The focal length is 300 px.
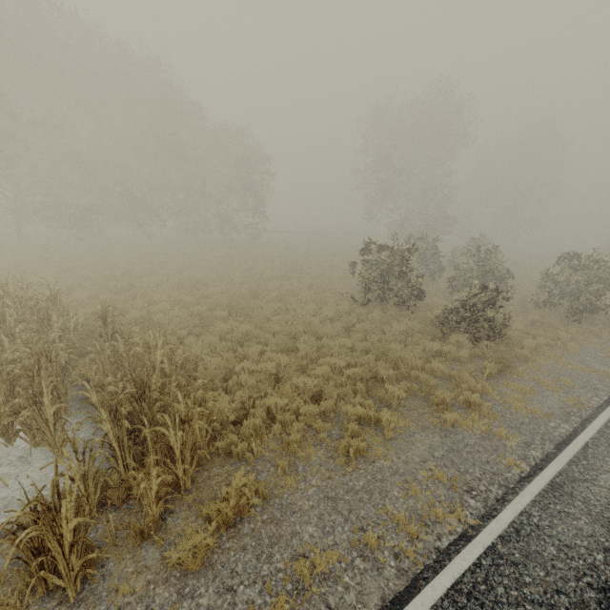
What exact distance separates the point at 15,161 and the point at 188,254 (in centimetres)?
1178

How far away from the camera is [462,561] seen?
4.18 meters

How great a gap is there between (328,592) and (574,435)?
21.9ft

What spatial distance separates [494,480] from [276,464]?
4.07m

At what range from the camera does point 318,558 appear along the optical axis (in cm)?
407

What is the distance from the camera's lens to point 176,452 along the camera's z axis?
491cm

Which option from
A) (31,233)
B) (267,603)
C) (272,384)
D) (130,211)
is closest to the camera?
(267,603)

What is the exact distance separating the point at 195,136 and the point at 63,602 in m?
33.8

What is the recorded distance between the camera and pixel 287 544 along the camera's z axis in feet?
14.4

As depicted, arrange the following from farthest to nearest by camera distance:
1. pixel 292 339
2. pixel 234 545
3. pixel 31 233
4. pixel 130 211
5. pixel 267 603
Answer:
pixel 31 233 > pixel 130 211 > pixel 292 339 > pixel 234 545 > pixel 267 603

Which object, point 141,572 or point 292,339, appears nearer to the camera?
point 141,572

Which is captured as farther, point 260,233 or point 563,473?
point 260,233

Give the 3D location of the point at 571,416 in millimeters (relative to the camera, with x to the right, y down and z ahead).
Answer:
(6793, 2856, 7777)

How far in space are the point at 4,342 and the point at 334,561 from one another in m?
8.79

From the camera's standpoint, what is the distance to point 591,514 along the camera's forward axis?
496cm

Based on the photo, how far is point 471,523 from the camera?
4836 millimetres

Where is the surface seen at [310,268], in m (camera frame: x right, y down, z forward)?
(0.39, -2.75, 22.83)

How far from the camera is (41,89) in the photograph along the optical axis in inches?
851

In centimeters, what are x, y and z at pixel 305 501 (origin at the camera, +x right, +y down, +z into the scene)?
(1, 326, 505)

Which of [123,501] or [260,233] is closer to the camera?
[123,501]

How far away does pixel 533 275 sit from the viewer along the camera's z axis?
28047mm
